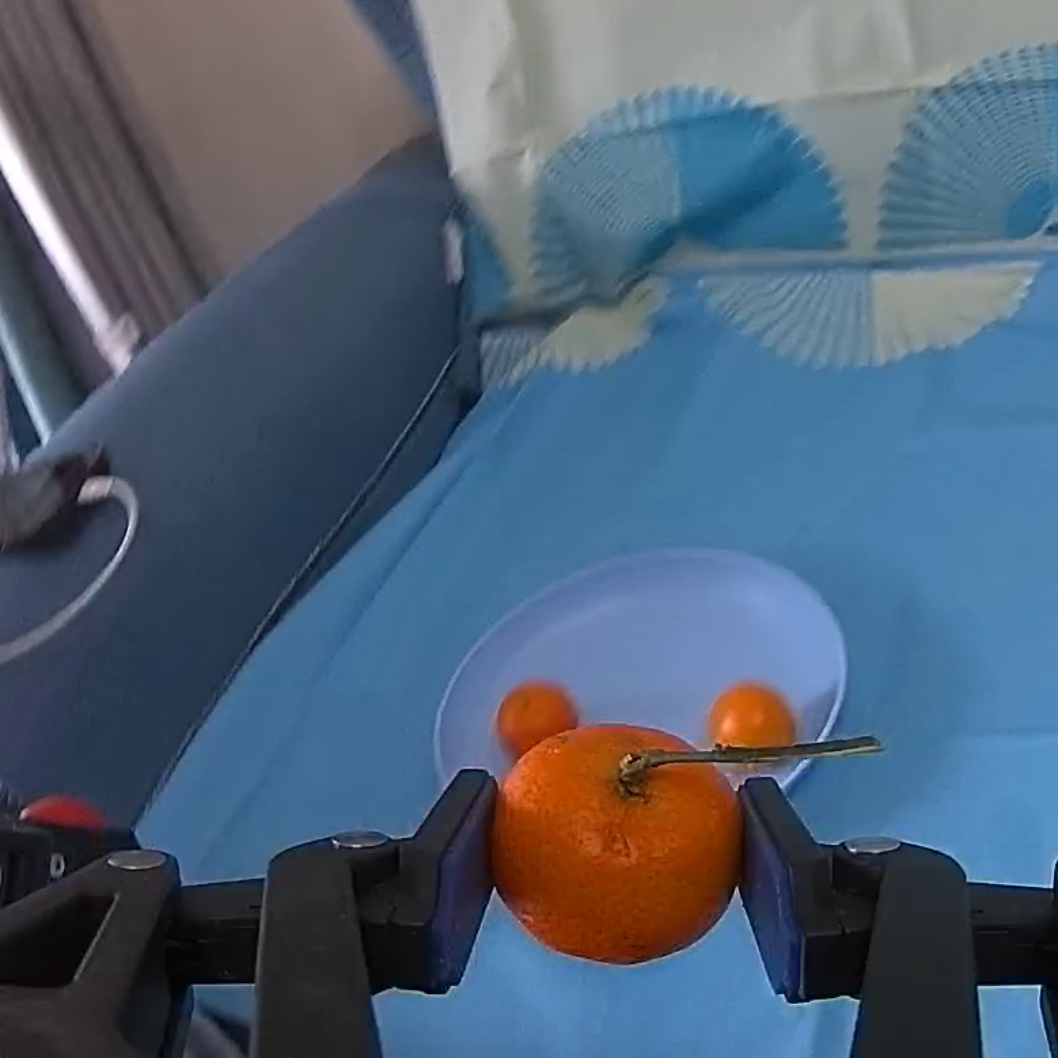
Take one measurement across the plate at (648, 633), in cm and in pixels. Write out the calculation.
Real span ≈ 19.4 cm
Edge pixels: (452, 677), (839, 632)
Apparent span = √((839 − 452)² + (677 − 632)²) = 390 px
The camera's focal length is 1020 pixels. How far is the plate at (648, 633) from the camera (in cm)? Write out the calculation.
Depth = focal length × real span / apparent span = 1020 × 19.4 / 390 = 50.7 cm
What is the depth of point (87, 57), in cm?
97.8
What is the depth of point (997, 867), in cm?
36.6
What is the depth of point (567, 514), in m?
0.634
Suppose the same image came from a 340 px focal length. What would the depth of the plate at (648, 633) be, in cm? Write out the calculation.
Depth = focal length × real span / apparent span = 340 × 19.4 / 390 = 16.9 cm
